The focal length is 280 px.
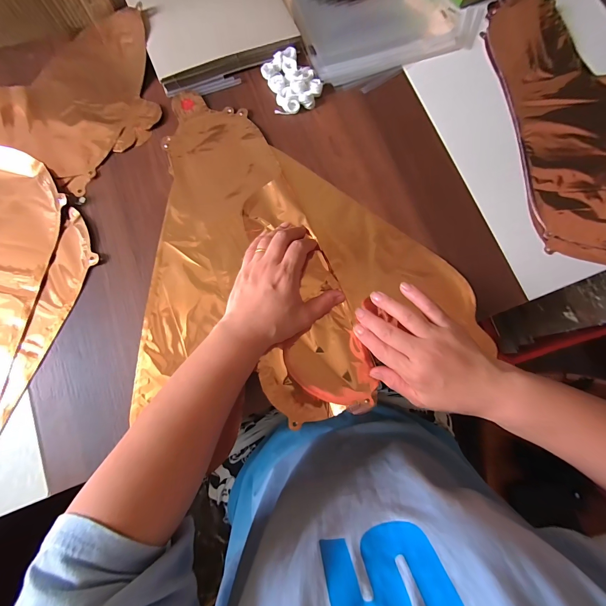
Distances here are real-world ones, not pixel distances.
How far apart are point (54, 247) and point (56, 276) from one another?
0.036 meters

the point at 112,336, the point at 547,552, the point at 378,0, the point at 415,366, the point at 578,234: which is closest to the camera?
the point at 547,552

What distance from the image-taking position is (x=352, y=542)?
20.6 centimetres

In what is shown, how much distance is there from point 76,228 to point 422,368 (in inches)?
16.40

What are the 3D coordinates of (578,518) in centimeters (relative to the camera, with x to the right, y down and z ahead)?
(57.9, 45.3, 58.6)

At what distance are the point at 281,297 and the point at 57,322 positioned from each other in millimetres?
259

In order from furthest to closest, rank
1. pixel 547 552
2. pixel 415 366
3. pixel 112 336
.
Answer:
1. pixel 112 336
2. pixel 415 366
3. pixel 547 552

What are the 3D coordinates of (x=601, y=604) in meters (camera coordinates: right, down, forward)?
(0.163, 0.165, 0.152)

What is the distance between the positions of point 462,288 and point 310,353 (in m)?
0.197

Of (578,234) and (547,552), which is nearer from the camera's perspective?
(547,552)

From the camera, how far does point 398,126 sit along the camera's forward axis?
0.372 metres

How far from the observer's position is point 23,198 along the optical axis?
0.341 m

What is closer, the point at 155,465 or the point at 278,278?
the point at 155,465

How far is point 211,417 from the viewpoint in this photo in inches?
9.87

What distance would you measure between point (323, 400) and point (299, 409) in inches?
1.07

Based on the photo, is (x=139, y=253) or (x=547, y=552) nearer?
(x=547, y=552)

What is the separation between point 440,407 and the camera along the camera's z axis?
0.265 metres

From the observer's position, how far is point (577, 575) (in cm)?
16.5

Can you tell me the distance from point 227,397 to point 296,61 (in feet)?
1.443

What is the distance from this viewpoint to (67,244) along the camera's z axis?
0.330 metres

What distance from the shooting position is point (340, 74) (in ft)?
1.257

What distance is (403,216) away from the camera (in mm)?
351

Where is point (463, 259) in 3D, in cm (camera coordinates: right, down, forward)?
(19.7, -5.4, 34.2)
